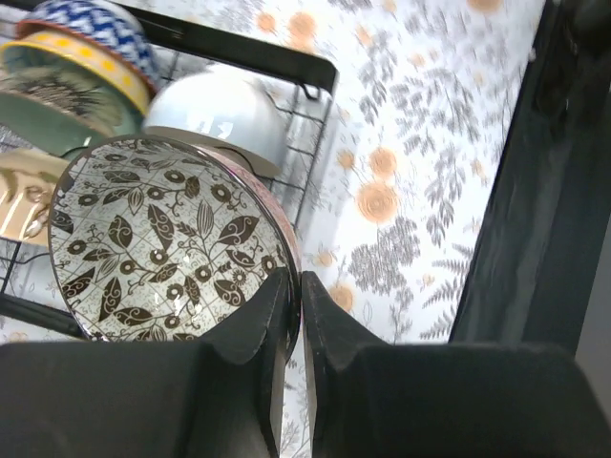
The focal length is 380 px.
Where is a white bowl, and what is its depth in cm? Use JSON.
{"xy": [215, 109], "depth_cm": 26.1}
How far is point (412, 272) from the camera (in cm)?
37.3
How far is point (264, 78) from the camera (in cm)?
39.3
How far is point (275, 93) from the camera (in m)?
0.391
